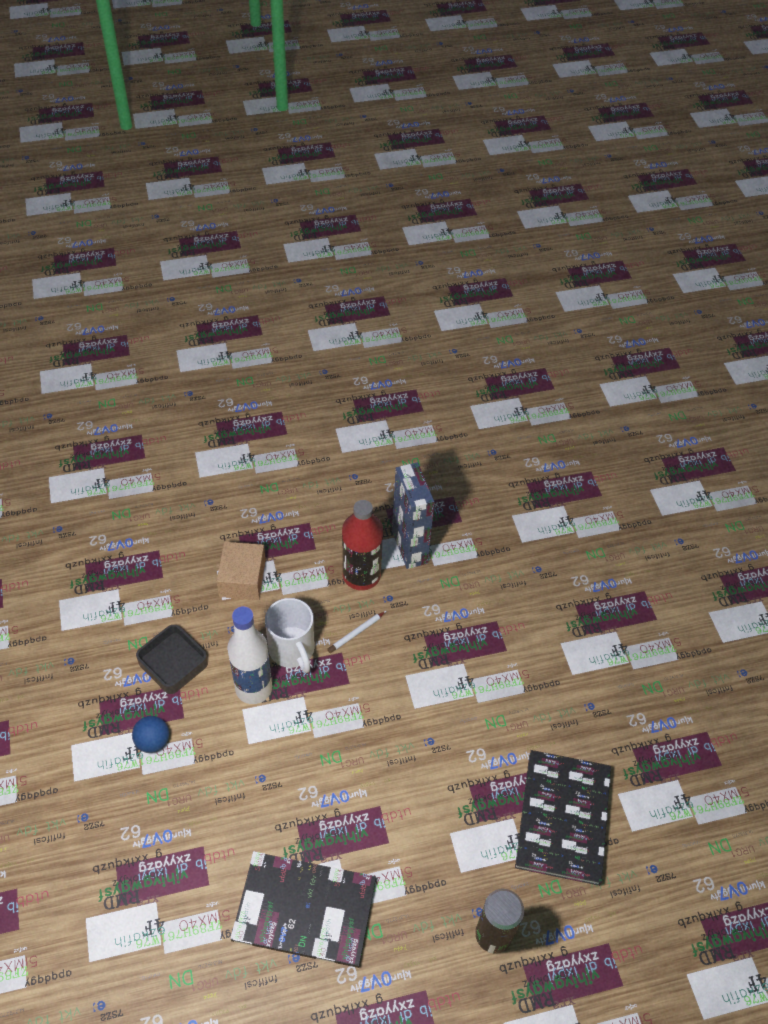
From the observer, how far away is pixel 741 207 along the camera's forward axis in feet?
8.203

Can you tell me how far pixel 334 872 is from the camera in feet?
5.184

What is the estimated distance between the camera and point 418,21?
9.558ft

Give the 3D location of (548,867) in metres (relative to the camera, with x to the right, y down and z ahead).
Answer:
(0.241, 0.520, 1.592)

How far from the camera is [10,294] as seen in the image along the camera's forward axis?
2.270m

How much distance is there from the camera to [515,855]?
1615 millimetres

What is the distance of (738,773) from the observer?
5.577 ft

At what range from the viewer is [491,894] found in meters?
1.451

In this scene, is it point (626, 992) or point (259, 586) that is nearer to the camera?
point (626, 992)

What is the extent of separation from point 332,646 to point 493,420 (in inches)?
23.05

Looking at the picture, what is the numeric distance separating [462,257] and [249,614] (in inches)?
44.35

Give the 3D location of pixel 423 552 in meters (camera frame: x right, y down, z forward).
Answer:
(0.068, 0.070, 1.874)

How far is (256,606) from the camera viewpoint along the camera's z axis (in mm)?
1850

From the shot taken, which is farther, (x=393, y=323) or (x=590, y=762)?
(x=393, y=323)

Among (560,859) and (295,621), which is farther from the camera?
(295,621)

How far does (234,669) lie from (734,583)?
88.4 centimetres

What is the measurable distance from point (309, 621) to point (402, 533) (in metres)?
0.229
